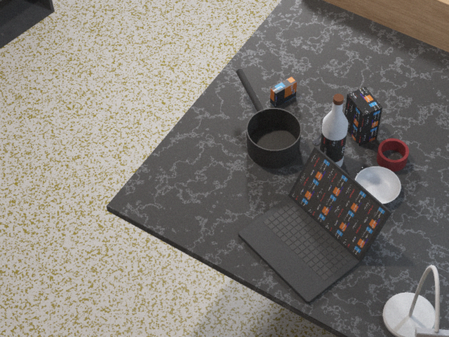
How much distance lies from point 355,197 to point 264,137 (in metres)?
0.437

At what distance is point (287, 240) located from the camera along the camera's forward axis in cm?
273.1

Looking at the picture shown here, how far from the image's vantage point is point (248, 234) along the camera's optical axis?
2.748 metres

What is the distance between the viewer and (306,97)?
307.6 cm

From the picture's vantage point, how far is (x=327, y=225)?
2742 millimetres

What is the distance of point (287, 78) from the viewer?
312.8 centimetres

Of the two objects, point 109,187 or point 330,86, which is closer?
point 330,86

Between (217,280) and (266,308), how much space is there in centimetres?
23.0

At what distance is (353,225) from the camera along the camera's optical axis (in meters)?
2.680

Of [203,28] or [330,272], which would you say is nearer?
[330,272]

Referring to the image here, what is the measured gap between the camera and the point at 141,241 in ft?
12.534

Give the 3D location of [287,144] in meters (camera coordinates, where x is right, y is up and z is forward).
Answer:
(0.199, 0.077, 2.955)

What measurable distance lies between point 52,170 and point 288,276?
1690mm

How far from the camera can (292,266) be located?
268.0 cm

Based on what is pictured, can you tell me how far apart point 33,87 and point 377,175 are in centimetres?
203.6

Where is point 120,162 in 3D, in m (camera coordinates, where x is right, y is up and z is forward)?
(-0.455, 0.026, 4.063)

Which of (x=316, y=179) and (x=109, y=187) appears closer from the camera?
(x=316, y=179)

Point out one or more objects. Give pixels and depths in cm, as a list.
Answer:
- laptop [317, 228]: 275.4 cm
- bottle [334, 131]: 274.5 cm
